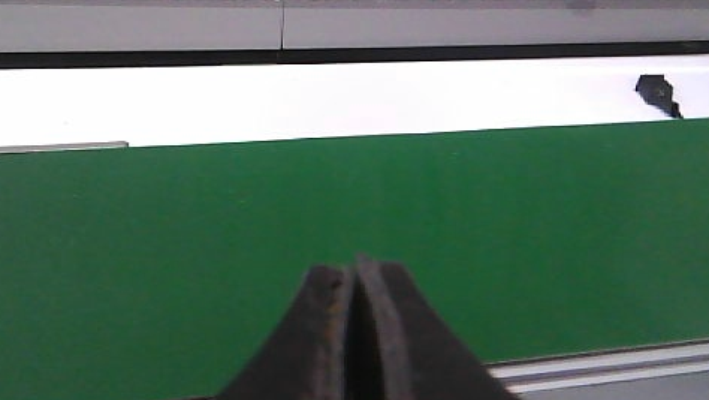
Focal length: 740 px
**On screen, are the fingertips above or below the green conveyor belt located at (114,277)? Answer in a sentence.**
The fingertips appear below the green conveyor belt located at (114,277) in the 2D image.

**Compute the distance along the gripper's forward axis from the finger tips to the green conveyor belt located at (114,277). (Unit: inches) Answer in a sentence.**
Measured along the approach axis, the fingertips are short of the green conveyor belt located at (114,277) by 7.3 inches.

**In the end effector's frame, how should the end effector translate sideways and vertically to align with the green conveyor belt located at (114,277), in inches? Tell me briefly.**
Shift 3.9 inches to the left and 3.7 inches down.

